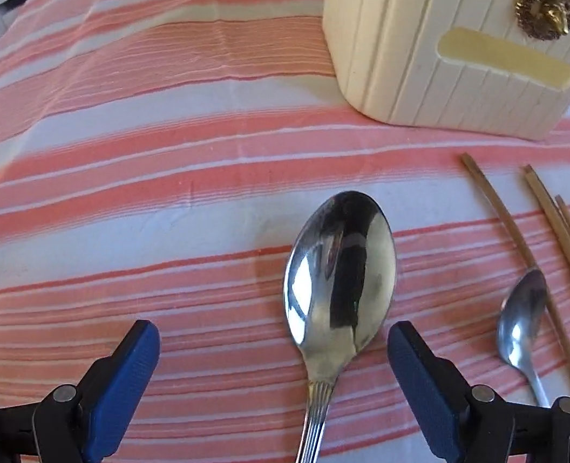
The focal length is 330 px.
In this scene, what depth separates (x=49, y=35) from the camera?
0.745 feet

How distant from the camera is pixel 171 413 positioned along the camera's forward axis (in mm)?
104

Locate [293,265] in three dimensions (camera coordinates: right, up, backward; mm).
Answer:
(3, -12, -115)

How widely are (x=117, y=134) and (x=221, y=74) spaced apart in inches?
2.75

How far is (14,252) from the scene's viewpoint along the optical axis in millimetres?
128

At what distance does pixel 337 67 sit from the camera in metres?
0.178

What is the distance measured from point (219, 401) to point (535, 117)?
223mm

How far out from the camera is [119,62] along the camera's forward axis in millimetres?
188

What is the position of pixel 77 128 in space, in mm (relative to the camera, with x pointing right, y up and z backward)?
(-120, 61, -161)

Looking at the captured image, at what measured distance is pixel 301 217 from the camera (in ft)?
0.458

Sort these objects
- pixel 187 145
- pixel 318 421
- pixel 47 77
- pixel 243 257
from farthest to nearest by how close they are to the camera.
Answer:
pixel 47 77
pixel 187 145
pixel 243 257
pixel 318 421

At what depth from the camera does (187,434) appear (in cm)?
10.1

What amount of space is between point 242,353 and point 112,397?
0.173 ft

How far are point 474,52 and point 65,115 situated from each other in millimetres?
229

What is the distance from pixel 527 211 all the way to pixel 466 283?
0.212ft

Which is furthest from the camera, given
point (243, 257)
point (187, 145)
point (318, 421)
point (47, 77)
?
point (47, 77)

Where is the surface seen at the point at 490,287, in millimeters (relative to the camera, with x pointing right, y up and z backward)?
(92, -25, -128)

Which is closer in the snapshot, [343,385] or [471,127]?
[343,385]

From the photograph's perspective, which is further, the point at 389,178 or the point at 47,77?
the point at 47,77

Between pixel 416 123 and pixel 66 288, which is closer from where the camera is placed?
pixel 66 288

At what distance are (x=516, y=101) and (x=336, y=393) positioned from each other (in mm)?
174

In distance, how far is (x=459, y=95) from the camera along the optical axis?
144 mm

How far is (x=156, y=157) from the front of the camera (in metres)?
0.151
